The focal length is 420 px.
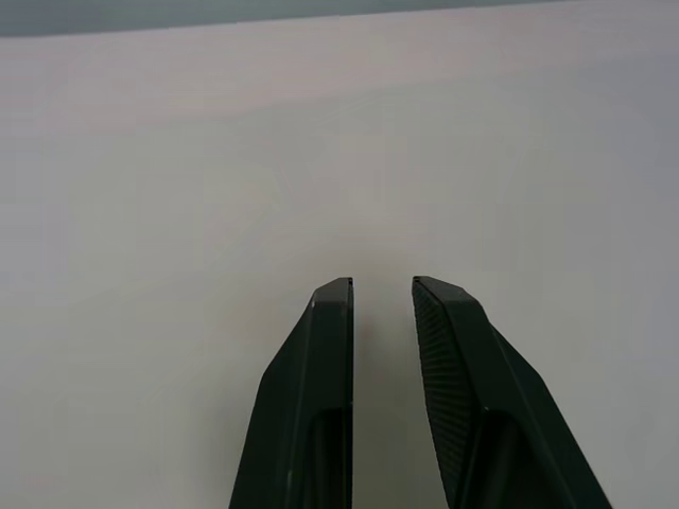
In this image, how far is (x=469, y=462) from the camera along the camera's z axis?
0.063 meters

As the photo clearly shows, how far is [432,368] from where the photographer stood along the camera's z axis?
0.080 meters

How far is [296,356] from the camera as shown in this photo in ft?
0.223

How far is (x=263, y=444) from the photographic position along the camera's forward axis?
5.8 centimetres

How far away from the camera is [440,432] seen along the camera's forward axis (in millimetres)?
75

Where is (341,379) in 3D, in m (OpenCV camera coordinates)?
(0.000, 0.018, 0.062)

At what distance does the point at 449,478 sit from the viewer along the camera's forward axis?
0.222 ft

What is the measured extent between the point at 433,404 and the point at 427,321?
0.051 ft

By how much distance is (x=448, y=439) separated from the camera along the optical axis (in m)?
0.070

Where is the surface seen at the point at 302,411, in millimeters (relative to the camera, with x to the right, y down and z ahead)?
(-5, 22, 60)

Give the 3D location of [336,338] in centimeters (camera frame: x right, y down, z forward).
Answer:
(-0.1, 1.3, 6.8)

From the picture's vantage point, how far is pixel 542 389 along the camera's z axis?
0.208 ft

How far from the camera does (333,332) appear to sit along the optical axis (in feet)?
0.226
